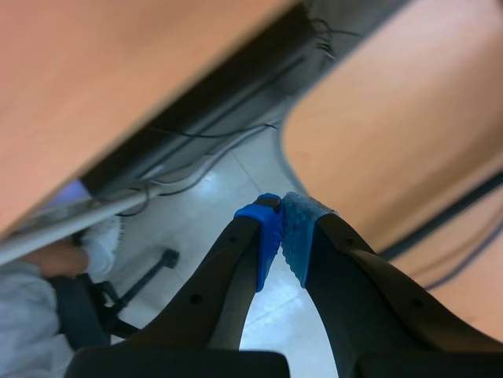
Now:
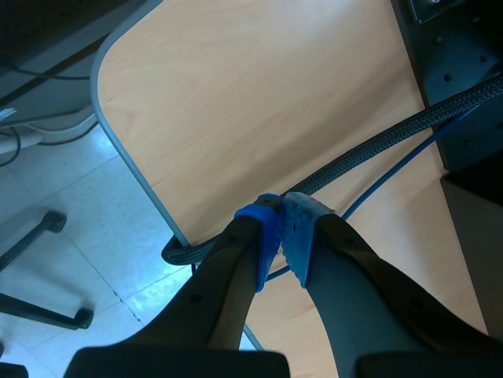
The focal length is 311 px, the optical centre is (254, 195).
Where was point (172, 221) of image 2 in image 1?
hidden
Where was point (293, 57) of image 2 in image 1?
[438, 97]
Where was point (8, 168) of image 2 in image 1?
[134, 217]
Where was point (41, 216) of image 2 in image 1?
[159, 254]
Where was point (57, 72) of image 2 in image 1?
[202, 132]
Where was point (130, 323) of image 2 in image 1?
hidden
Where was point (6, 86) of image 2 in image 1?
[170, 147]
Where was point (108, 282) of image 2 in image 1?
hidden
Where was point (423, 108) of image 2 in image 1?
out of view
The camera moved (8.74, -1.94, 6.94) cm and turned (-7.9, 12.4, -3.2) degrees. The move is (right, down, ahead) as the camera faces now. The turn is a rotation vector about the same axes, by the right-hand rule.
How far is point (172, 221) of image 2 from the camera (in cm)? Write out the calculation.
Same point in image 1: hidden, so can't triangulate
Depth ≈ 28.1 cm
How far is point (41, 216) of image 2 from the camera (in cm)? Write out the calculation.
Same point in image 1: (159, 254)
Lens distortion: small
With the camera's turn undone = (159, 254) rotated by (7.9, -12.4, 3.2) degrees = (79, 206)
Disparity in x = 79 - 41 = 38 px
Pixels from centre = 79 - 254 = -175 px
Depth = (focal length · move right - pixels from centre · move ahead) / disparity = (311 · 8.74 - (-175) · 6.94) / 38 = (2718.14 - (-1214.5)) / 38 = 3932.64 / 38 = 103.5 cm
